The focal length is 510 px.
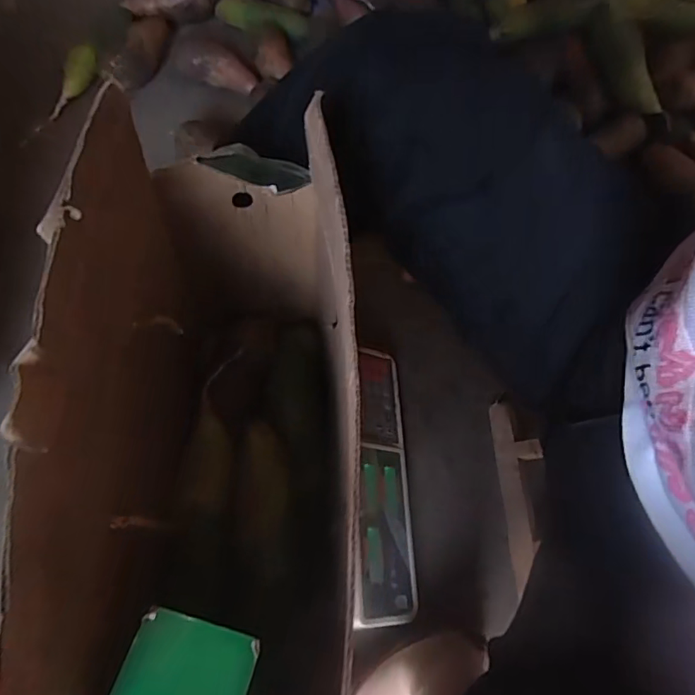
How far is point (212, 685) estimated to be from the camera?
25.4 cm

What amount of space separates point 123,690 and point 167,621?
0.108 ft

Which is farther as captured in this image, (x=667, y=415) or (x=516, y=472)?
(x=516, y=472)

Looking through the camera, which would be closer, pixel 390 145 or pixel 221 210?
pixel 390 145

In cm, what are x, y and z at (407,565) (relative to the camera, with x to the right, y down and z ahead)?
(7.0, 25.2, 58.8)

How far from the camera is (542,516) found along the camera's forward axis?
0.623 meters

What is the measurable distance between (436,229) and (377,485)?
0.327 m

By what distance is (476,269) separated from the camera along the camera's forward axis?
405 mm

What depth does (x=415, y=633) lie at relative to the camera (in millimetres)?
548

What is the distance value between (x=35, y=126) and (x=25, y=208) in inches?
7.04

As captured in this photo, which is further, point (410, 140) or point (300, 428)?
point (300, 428)

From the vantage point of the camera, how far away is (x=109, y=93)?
28.6cm

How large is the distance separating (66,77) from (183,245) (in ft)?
2.075

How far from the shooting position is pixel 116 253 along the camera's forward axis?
32.2 cm

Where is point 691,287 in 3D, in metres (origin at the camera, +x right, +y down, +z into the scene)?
(0.160, -0.028, 0.236)

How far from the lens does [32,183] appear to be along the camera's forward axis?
0.789 metres

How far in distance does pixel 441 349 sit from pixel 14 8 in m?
0.978

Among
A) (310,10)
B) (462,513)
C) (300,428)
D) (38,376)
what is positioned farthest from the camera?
(310,10)

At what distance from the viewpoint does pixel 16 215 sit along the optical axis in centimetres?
76.2

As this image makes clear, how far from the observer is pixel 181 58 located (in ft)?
2.827

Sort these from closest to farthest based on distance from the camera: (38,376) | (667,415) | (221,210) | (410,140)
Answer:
(38,376) → (667,415) → (410,140) → (221,210)

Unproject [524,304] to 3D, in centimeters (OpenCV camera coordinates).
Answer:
(14.4, -3.5, 41.2)

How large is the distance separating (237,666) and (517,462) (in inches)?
18.30
